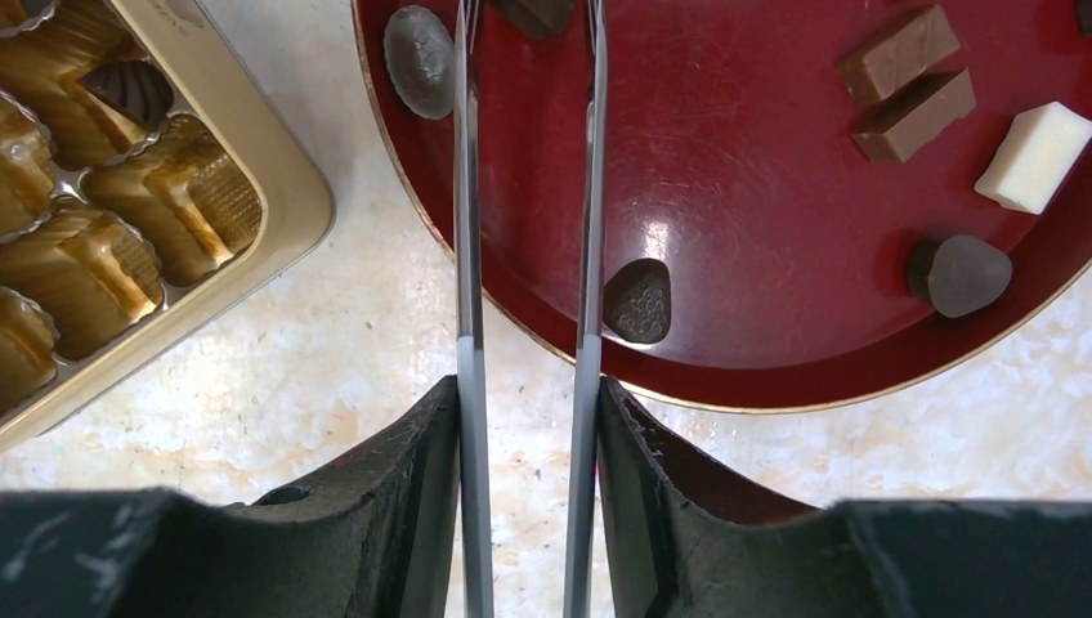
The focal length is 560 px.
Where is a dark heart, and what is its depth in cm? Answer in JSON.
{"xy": [638, 301], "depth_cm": 21.4}
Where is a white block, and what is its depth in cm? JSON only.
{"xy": [1034, 155], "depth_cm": 20.7}
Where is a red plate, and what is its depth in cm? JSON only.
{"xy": [773, 193], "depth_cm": 22.3}
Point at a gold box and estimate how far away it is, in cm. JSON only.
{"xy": [245, 155], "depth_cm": 16.6}
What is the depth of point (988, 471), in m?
0.258
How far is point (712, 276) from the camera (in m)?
0.229
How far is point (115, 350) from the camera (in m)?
0.172
